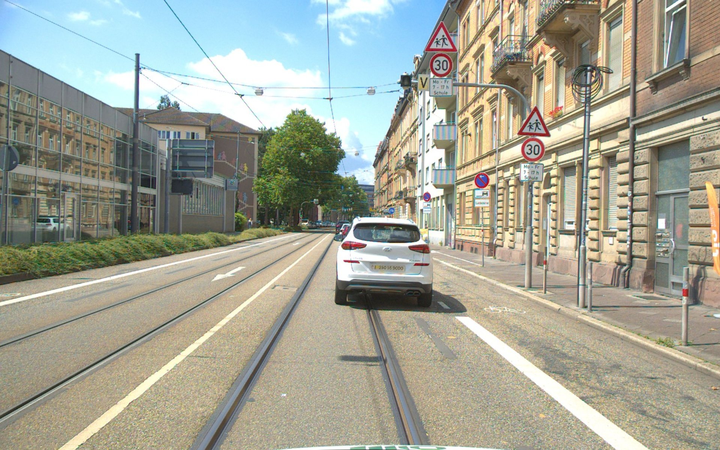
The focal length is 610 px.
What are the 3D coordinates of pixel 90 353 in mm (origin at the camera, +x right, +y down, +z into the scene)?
(-3109, 1424, 6833)

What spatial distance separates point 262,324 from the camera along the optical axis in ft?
30.2

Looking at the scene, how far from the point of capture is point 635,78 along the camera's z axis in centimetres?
1518

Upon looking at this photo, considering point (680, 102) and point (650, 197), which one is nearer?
point (680, 102)

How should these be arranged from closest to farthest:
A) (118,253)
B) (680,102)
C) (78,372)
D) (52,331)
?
(78,372)
(52,331)
(680,102)
(118,253)

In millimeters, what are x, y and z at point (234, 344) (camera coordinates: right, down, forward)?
(-1641, 1466, 7595)

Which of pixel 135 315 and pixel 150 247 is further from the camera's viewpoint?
pixel 150 247

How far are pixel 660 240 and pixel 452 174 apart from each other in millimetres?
24960

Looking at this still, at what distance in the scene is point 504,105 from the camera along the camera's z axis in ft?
91.7

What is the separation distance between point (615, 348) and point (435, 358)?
2816 millimetres

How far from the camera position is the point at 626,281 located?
15.1 metres

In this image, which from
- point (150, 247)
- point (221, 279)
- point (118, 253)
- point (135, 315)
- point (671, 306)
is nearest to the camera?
point (135, 315)

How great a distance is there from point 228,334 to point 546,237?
1654 centimetres

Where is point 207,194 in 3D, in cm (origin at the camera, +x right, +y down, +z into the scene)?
(-1506, -240, 5764)

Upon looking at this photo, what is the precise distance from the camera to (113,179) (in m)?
33.6

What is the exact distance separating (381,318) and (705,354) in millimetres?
4769

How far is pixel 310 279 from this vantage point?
54.8 feet

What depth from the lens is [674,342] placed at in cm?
818

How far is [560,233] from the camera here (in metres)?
20.5

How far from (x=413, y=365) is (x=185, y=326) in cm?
368

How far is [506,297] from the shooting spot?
1387 cm

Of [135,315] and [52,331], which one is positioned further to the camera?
[135,315]

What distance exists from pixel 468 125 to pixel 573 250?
17675mm
